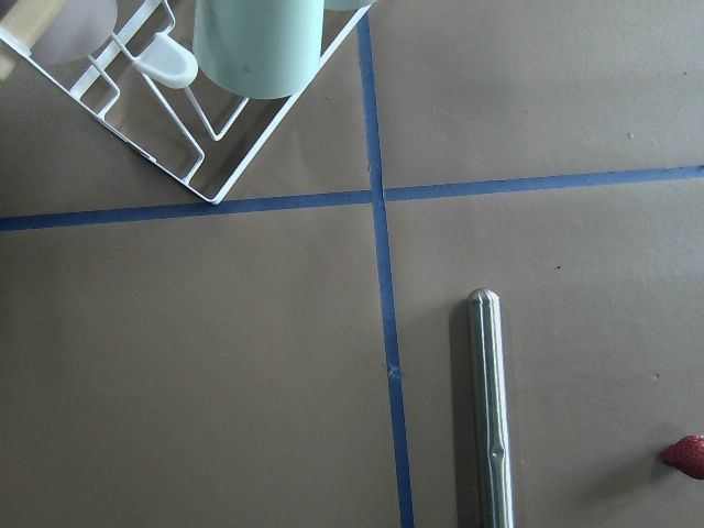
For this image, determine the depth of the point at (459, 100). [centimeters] It's about 39.7 cm away.
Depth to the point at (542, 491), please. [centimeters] Close to 38.7 cm.
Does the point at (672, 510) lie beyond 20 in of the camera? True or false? False
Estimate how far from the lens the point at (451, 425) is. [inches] I'd estimate 15.2 in.
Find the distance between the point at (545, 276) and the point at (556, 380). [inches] Just about 3.1 in.
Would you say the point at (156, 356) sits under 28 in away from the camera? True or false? True
